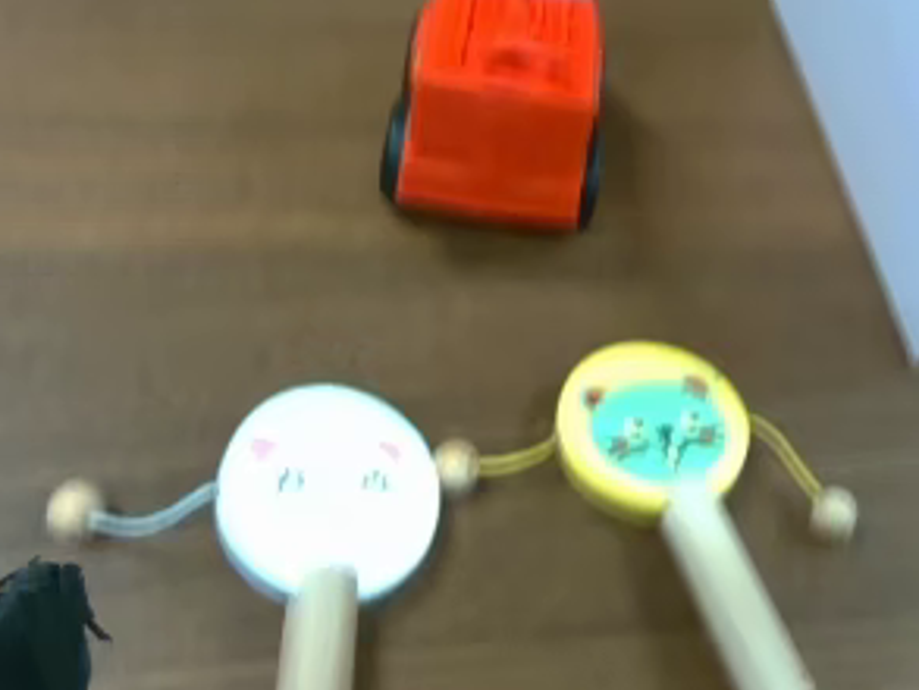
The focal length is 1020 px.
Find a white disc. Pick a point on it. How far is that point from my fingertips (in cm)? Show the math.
Where the fingertips would meet: at (571, 616), depth ≈ 9.5 cm
White disc: at (324, 472), depth ≈ 22.7 cm
Ahead = object depth - fingertip depth = 22.7 - 9.5 = 13.2 cm
Right of the fingertips ≈ -5.7 cm
Down from the fingertips ≈ 1.4 cm
Distance = √(ahead² + right² + down²) = √(13.2² + (-5.7)² + 1.4²) = 14.4 cm
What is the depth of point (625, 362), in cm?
27.3
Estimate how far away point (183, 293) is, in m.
0.273
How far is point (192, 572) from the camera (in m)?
0.224
